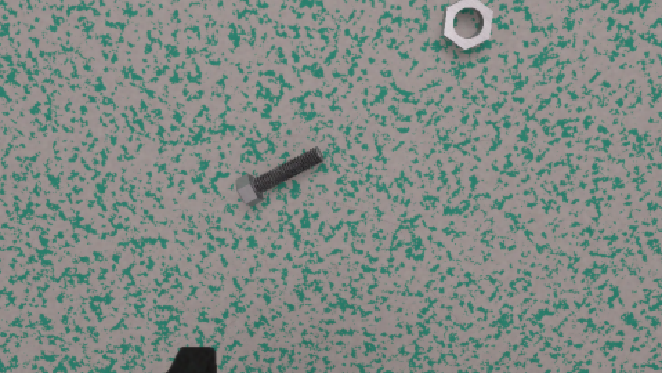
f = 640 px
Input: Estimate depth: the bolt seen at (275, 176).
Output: 28.5 centimetres
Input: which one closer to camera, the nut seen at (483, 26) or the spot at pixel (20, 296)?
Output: the nut seen at (483, 26)
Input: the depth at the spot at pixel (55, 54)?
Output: 28.4 centimetres
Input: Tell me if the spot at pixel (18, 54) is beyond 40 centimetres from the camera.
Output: nope
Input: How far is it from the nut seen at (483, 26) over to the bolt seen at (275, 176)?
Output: 11.0 centimetres
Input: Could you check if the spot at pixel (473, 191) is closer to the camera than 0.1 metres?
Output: nope
